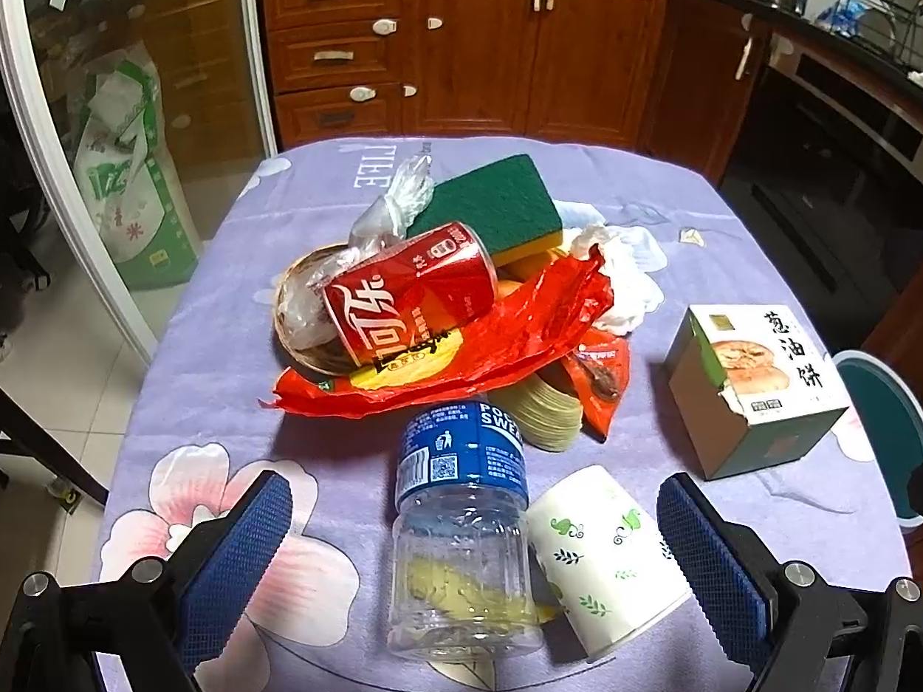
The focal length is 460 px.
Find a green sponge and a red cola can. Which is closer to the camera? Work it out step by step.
Green sponge: pixel (492, 206), depth ~ 31.2 cm
Red cola can: pixel (407, 295), depth ~ 24.7 cm
Compare the depths: 24.7 < 31.2
Closer to the camera: red cola can
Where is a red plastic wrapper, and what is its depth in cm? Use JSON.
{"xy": [485, 354], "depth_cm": 24.1}
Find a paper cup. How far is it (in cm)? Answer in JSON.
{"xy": [607, 557], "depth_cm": 17.4}
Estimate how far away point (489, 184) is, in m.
0.314
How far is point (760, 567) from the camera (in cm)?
6.7
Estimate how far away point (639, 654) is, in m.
0.192
